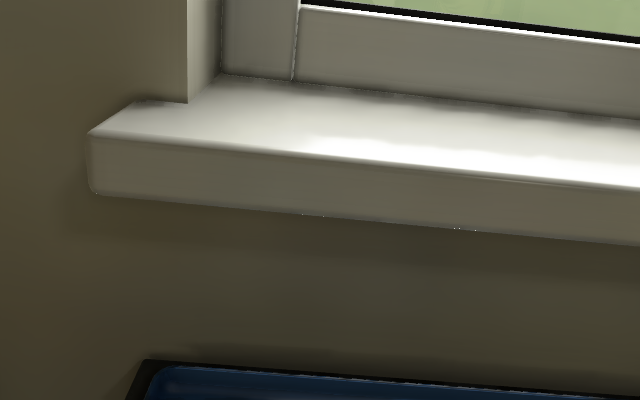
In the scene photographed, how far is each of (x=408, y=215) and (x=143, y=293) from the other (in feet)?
0.594

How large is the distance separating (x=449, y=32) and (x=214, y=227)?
0.198m

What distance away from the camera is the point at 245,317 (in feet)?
0.990

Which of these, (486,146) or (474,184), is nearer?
(474,184)

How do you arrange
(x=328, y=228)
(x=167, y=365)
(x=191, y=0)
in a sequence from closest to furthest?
1. (x=191, y=0)
2. (x=328, y=228)
3. (x=167, y=365)

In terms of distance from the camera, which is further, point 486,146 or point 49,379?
point 49,379

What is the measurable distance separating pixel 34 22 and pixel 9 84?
36 millimetres

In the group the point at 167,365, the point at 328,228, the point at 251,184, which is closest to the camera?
the point at 251,184

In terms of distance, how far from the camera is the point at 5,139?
25.1 centimetres

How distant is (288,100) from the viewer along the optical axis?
0.905ft

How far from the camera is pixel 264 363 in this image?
0.318 meters

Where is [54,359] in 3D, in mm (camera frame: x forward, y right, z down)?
(315, -179, 107)

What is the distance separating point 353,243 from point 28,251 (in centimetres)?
19.4

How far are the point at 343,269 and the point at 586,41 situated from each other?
8.84 inches

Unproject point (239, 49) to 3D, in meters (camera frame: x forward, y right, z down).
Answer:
(0.314, -0.054, -0.101)

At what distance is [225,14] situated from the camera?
1.001 feet

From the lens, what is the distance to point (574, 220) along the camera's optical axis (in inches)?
8.14

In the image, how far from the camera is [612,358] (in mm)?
320

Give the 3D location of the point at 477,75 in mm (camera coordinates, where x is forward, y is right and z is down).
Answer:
(323, 109, -86)

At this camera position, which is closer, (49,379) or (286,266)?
(286,266)

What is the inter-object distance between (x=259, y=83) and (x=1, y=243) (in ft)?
0.603

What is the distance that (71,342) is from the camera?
12.16 inches

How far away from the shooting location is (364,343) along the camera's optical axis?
0.312 m
